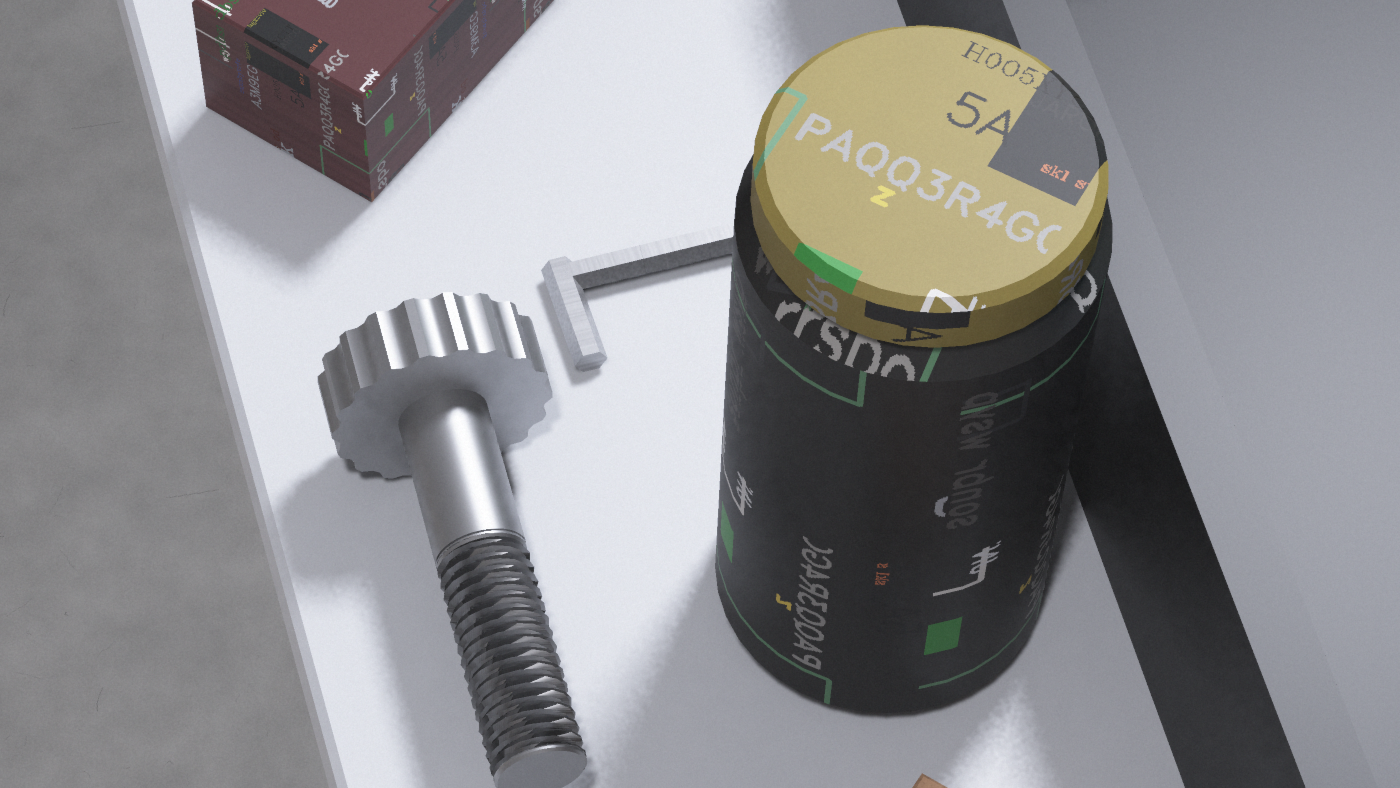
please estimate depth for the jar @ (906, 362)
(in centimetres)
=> 67.8 cm.
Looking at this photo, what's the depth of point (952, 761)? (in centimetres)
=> 78.6 cm.
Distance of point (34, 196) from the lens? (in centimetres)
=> 166.3 cm.
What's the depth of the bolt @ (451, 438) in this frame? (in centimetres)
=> 78.6 cm.
